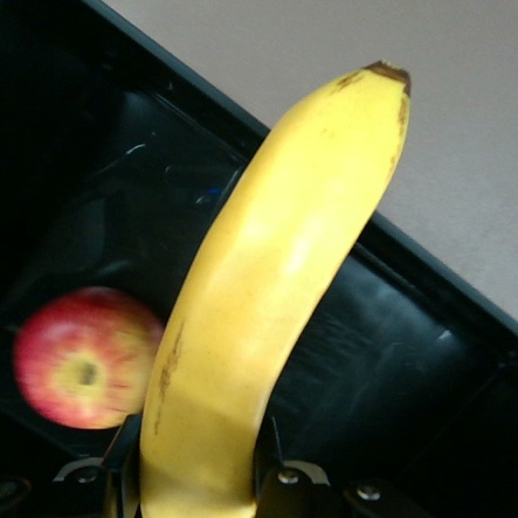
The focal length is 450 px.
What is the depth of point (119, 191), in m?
0.259
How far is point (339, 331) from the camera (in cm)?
27.5
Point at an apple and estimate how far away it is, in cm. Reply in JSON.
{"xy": [85, 356], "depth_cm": 20.9}
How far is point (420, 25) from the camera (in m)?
0.237
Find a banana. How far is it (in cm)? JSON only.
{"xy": [260, 326], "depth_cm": 11.8}
